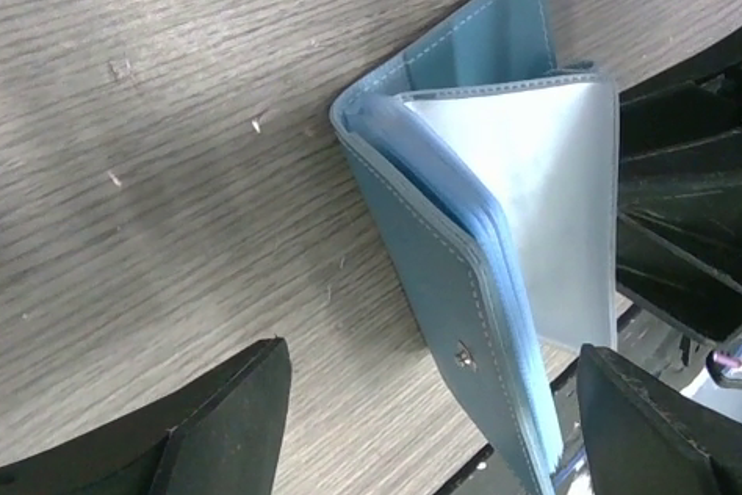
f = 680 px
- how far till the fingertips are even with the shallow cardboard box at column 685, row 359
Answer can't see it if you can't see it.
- can't see it
